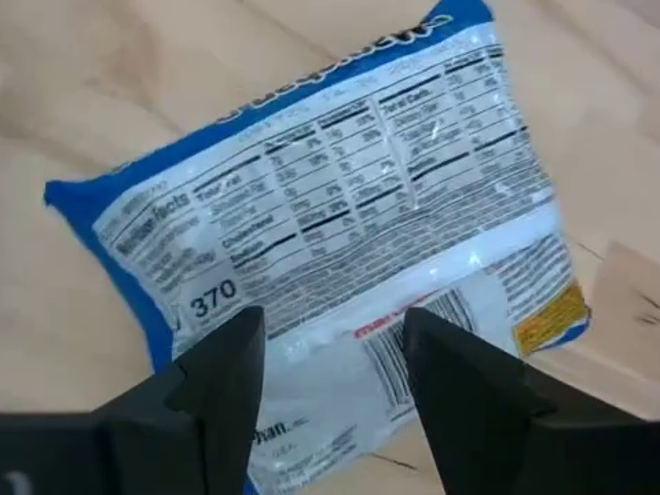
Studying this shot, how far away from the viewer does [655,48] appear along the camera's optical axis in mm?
192

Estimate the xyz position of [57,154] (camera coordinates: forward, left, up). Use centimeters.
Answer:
(13.1, 8.4, 2.8)

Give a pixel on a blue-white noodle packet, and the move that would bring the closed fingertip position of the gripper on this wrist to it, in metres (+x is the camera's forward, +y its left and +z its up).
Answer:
(329,206), offset (0.012, 0.002, 0.030)

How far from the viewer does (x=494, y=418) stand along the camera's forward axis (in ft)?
0.23

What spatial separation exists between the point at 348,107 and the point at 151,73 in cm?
6.6

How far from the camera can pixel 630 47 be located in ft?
0.62

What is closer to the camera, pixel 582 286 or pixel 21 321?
pixel 21 321

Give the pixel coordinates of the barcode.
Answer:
(392,366)

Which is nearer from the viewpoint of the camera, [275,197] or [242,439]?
[242,439]

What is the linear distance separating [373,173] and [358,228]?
0.62 inches

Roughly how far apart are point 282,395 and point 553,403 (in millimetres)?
72

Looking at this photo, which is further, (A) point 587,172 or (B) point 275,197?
(A) point 587,172

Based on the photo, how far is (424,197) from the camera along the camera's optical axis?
0.13m

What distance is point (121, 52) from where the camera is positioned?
5.43 inches

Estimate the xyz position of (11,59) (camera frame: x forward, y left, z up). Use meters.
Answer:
(0.129, 0.097, 0.057)

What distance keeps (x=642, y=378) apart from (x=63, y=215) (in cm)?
21.5

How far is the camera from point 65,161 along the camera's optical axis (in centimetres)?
13.1

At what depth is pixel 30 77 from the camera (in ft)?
0.43

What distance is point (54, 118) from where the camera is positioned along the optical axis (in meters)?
0.13
